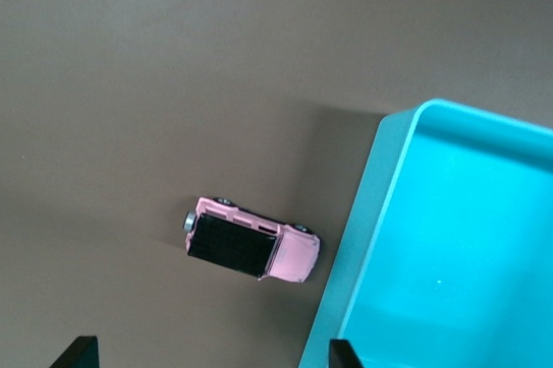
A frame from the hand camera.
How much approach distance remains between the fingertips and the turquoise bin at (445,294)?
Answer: Around 0.226 m.
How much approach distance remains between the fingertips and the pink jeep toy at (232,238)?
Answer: Around 0.179 m.
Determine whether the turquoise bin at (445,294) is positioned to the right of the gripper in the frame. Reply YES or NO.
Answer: YES.
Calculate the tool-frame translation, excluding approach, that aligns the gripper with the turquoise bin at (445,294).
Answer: 0.219 m to the right; 0.058 m down.
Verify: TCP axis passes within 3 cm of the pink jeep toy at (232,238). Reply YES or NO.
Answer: YES.
